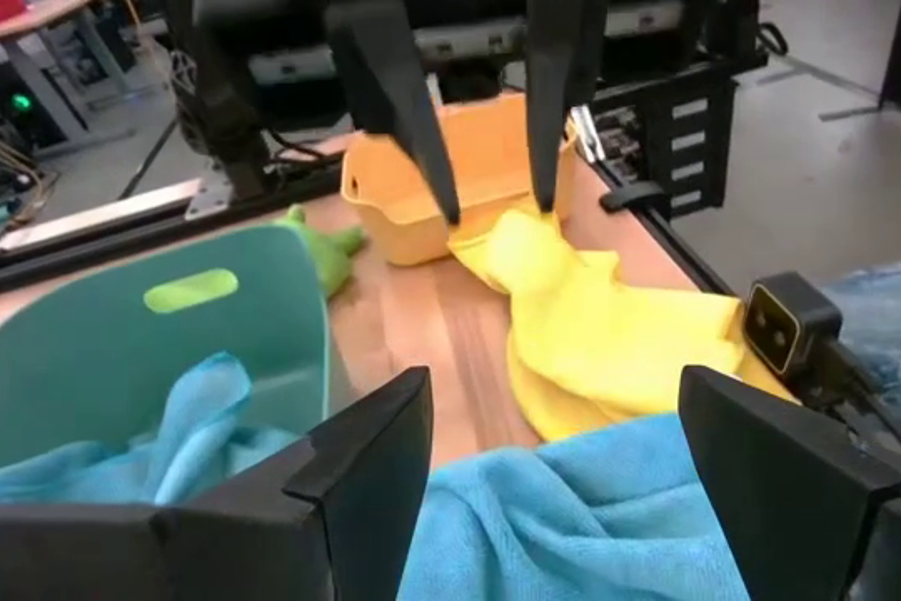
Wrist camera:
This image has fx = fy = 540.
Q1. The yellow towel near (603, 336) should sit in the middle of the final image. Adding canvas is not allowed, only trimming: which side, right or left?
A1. left

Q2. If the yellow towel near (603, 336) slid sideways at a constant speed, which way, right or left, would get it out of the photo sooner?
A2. right

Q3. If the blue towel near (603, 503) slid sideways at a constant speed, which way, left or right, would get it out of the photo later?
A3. left

